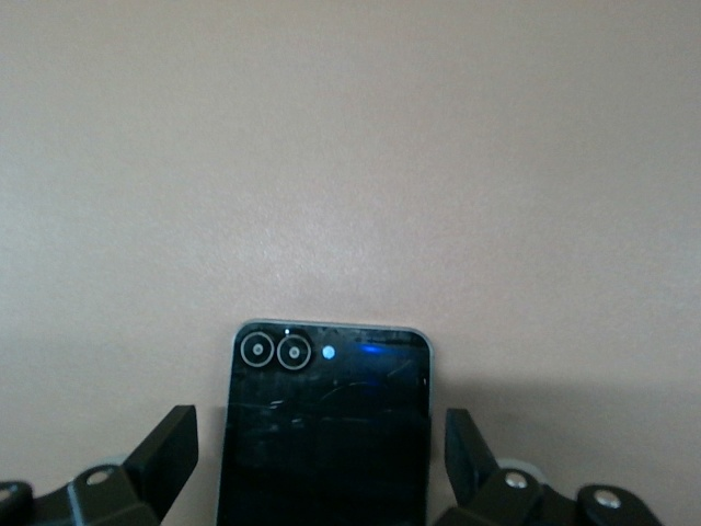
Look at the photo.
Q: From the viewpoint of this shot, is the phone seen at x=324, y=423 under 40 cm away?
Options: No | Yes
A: Yes
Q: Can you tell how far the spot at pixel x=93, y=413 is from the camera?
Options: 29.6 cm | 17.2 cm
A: 17.2 cm
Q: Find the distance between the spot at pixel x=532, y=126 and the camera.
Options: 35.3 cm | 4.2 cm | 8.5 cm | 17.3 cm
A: 17.3 cm
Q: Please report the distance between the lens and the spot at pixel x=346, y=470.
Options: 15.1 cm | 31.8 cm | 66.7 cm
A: 15.1 cm
